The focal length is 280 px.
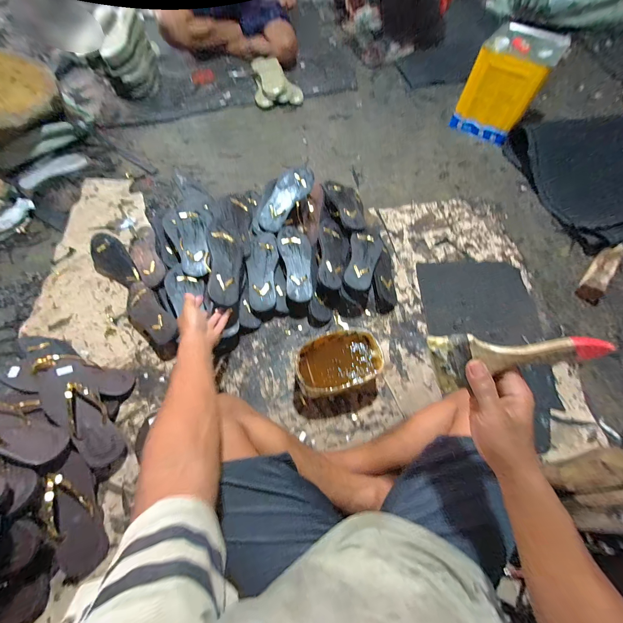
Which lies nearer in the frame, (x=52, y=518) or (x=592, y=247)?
(x=52, y=518)

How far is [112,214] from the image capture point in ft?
3.015

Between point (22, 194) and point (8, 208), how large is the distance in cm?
7.4

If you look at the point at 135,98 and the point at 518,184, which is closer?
the point at 518,184

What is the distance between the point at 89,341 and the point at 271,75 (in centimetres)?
125.4

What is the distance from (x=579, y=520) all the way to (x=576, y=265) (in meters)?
0.665

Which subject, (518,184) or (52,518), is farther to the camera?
(518,184)

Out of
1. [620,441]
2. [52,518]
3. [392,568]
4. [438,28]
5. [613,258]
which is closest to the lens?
[392,568]

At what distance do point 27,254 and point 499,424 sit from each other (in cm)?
123.8

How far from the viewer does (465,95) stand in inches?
41.40

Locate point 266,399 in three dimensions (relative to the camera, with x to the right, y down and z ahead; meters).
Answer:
(-0.108, 0.212, 0.671)

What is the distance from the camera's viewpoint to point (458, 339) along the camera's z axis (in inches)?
12.50

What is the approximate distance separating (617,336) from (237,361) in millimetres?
996

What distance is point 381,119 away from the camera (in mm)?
1161

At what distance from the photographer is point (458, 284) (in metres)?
0.802

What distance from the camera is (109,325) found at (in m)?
0.747

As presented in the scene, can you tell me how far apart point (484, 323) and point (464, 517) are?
48.9 cm

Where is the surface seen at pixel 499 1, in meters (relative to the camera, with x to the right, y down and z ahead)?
(1.104, -1.817, 1.629)

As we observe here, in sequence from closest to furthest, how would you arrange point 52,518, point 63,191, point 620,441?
1. point 52,518
2. point 620,441
3. point 63,191

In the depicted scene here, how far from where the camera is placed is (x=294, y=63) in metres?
1.320

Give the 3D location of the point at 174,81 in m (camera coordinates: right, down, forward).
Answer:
(-0.623, -1.048, 1.266)

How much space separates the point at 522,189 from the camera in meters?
0.978

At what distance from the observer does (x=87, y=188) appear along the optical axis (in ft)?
3.149
